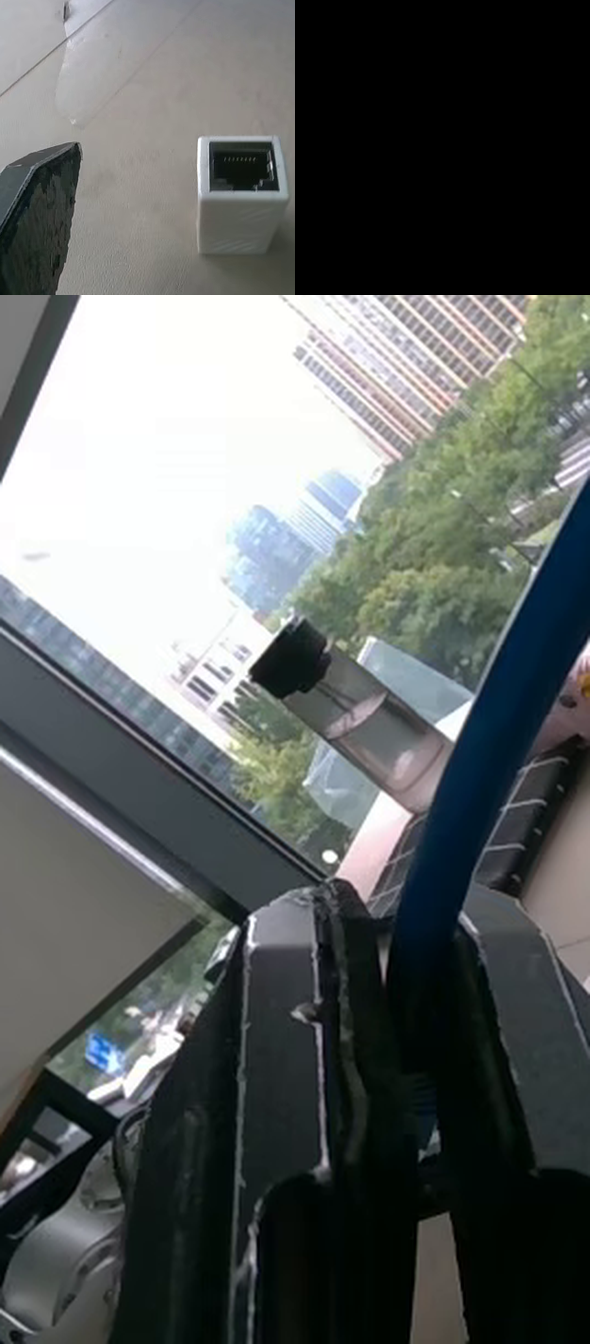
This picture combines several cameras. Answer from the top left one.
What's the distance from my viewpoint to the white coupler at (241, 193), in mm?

83

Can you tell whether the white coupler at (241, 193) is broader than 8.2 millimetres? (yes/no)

yes

